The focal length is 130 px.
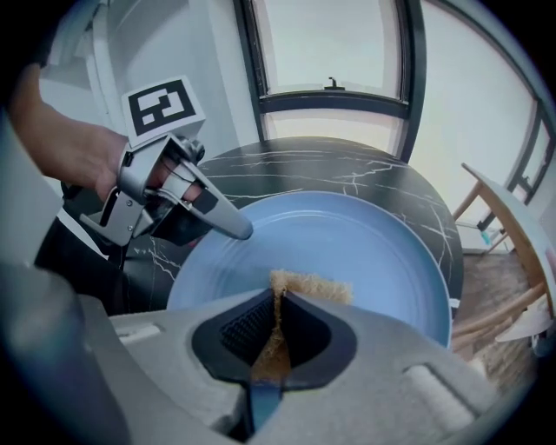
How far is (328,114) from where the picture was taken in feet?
2.04

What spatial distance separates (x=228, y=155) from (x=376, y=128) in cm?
87.6

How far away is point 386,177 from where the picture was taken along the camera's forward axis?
0.24 m

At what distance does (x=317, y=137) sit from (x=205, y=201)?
588 millimetres

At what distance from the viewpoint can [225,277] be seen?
0.418ft

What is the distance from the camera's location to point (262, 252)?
147 mm

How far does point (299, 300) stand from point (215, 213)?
0.11 metres

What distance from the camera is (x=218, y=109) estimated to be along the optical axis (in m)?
0.44

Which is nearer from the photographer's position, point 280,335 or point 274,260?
point 280,335

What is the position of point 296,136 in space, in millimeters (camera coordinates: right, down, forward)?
(110, -578, 771)

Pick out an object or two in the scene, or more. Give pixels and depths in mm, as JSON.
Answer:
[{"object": "tan sponge", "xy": [299, 286], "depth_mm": 107}]

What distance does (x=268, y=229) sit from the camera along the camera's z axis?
163mm

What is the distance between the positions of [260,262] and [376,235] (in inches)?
5.46

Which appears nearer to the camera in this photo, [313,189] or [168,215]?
[168,215]

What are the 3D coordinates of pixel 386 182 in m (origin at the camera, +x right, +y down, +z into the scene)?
(0.225, -0.087, 0.225)

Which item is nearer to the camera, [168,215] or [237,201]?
[168,215]

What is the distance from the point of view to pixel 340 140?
18.06 inches

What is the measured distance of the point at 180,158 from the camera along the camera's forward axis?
0.287ft
